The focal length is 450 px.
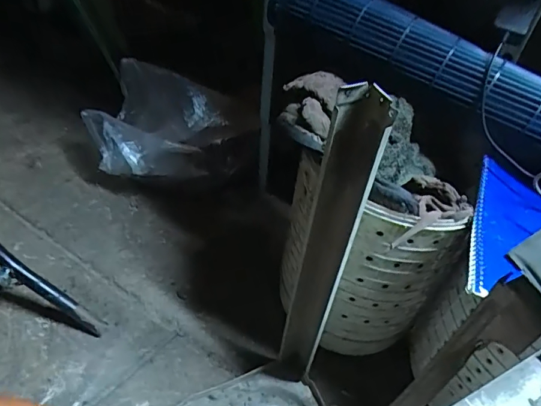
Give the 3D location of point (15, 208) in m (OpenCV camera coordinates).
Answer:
(-0.524, 0.010, 0.917)

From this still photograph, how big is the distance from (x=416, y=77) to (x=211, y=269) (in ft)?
1.779

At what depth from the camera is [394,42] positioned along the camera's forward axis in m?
0.523

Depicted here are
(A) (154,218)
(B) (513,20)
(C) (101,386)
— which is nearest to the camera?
(B) (513,20)

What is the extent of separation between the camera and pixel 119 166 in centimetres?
94.4

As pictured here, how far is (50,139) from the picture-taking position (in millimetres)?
1073

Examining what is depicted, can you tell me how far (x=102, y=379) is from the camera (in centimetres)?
71.3

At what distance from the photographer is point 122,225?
0.928 m

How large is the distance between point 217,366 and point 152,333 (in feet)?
0.412

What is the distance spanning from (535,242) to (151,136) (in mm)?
751

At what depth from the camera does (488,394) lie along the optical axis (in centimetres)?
19.7

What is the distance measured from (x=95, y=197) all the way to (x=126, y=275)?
0.210 m

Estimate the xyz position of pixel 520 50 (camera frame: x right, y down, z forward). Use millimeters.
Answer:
(321, -195, 577)

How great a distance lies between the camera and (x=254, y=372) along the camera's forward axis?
27.99 inches

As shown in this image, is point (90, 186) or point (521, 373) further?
point (90, 186)

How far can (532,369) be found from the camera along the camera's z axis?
20.8cm

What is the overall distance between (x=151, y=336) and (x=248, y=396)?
0.644 ft

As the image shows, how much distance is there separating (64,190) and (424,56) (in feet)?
2.560

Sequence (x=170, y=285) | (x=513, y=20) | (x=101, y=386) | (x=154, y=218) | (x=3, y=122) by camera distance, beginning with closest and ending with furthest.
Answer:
(x=513, y=20) → (x=101, y=386) → (x=170, y=285) → (x=154, y=218) → (x=3, y=122)

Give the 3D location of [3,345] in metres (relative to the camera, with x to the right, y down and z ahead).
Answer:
(-0.441, 0.236, 0.738)

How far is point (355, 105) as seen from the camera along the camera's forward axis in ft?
1.262

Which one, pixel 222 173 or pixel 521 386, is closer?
pixel 521 386

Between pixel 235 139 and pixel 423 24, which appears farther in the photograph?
pixel 235 139
